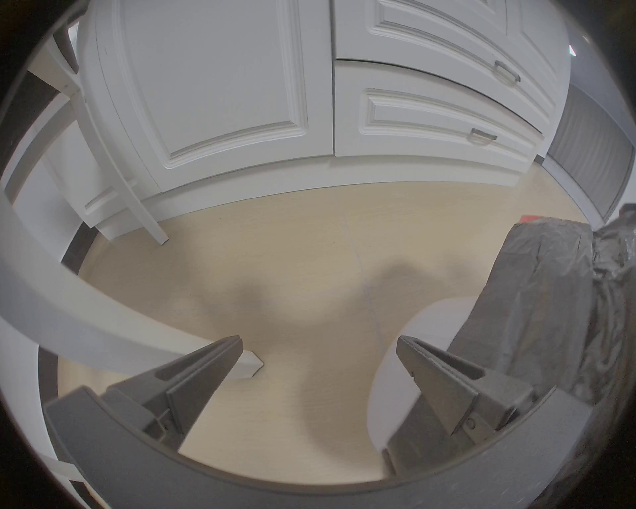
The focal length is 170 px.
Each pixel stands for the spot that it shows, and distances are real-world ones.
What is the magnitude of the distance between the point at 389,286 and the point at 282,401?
218 millimetres

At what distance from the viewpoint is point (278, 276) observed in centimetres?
27.0

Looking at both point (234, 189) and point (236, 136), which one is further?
point (234, 189)

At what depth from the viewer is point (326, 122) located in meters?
0.265

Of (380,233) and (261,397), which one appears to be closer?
(261,397)

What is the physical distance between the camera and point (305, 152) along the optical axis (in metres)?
0.310

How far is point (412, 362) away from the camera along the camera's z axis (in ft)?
0.241

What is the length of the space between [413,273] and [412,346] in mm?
216

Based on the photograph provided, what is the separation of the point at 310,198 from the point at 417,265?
0.855 feet

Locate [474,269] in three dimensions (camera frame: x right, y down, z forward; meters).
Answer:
(0.296, 0.027, 0.254)

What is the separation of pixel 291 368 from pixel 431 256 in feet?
0.952

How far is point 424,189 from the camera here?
39.0cm

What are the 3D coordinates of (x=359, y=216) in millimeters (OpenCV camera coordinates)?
(84, -78, 338)

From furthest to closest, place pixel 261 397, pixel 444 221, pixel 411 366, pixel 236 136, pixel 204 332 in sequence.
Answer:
pixel 444 221 > pixel 236 136 > pixel 204 332 > pixel 261 397 > pixel 411 366

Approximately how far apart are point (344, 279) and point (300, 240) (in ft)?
0.357

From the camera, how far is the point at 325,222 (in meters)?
0.333

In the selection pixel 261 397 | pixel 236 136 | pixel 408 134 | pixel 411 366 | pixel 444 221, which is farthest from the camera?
pixel 444 221

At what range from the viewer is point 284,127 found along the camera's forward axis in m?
0.264

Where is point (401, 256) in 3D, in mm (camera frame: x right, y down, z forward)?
(146, 2, 281)

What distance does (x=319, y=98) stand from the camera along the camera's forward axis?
0.227m

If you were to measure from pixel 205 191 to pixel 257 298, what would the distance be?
286 mm

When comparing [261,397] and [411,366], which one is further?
[261,397]

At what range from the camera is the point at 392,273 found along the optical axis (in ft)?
0.866
